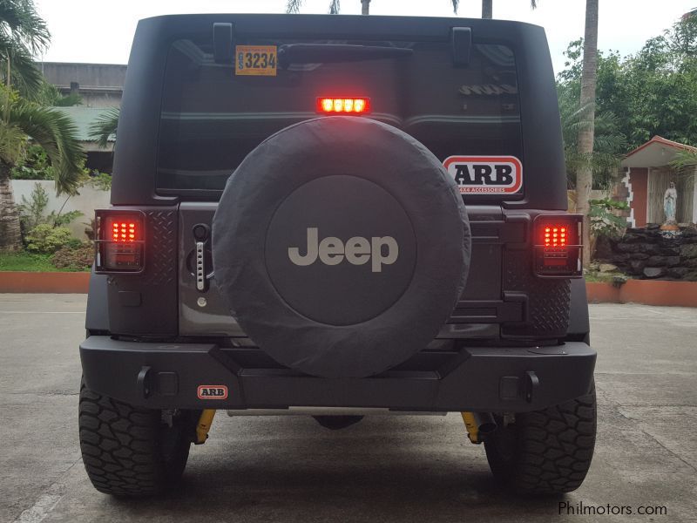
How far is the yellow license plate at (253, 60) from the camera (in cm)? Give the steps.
Edge pixels: (235, 60), (277, 60)
True size ≈ 17.0 cm
Apparent size = 277 − 235 = 42 px
Focal length ≈ 810 px
Distance = focal length × true size / apparent size = 810 × 17.0 / 42 = 327.9 cm
